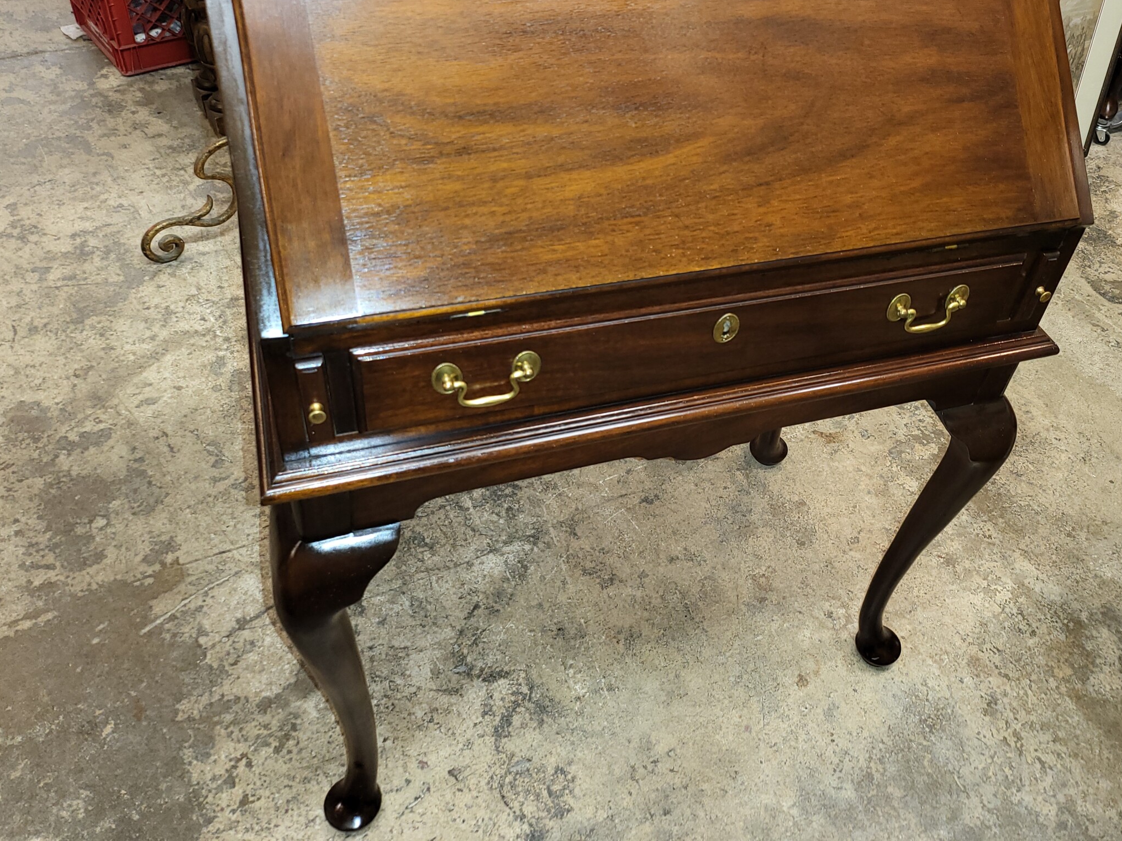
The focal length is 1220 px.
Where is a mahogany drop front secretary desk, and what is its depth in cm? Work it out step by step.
Location: (622, 170)
Edges: (247, 262), (1060, 64)
Size in the image = sqrt((1060 - 247)^2 + (262 - 64)^2) = 837 px
Real size: about 75.9 cm
Depth = focal length * real size / size in the image = 1220 * 75.9 / 837 = 110.6 cm
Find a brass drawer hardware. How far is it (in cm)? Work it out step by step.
Location: (458, 386)
Edges: (434, 389), (542, 368)
Size in the image = sqrt((542 - 434)^2 + (389 - 368)^2) = 110 px
Real size: about 9.6 cm
Depth = focal length * real size / size in the image = 1220 * 9.6 / 110 = 106.5 cm
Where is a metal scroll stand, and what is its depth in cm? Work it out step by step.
Location: (194, 218)
Edges: (154, 262), (226, 138)
Size in the image = sqrt((226 - 154)^2 + (262 - 138)^2) = 143 px
Real size: about 23.1 cm
Depth = focal length * real size / size in the image = 1220 * 23.1 / 143 = 197.1 cm
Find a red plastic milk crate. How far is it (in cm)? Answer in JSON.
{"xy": [128, 13], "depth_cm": 235.7}
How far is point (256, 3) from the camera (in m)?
1.00
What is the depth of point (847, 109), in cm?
114.1
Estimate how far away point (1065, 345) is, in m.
2.10
